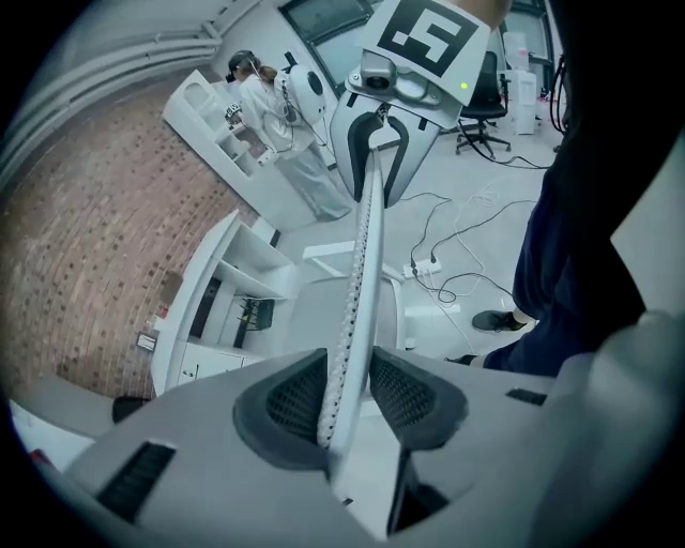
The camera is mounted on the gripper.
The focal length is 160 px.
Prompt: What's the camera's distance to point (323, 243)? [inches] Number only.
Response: 58.0

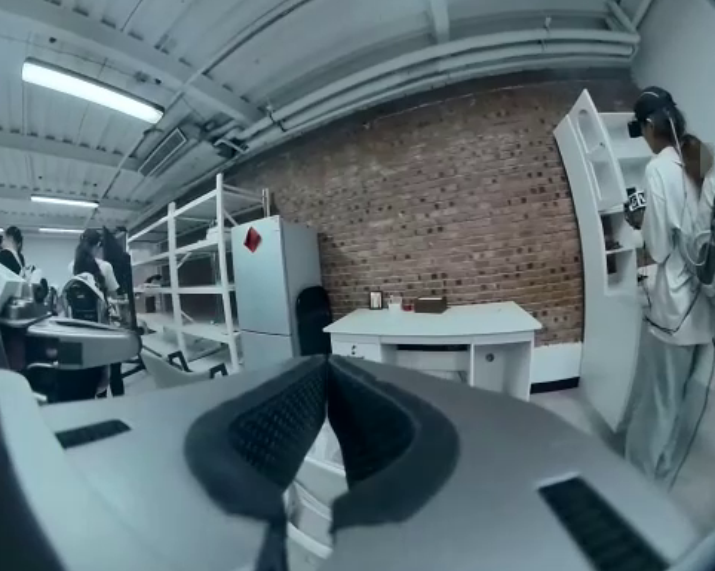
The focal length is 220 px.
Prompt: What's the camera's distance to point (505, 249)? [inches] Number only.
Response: 57.8

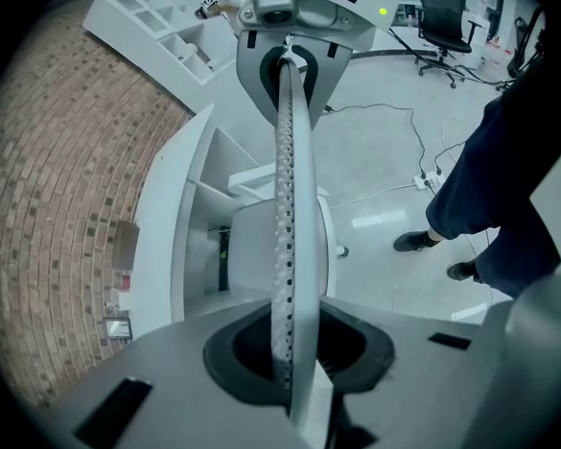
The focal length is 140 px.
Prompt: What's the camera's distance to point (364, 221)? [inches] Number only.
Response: 30.0

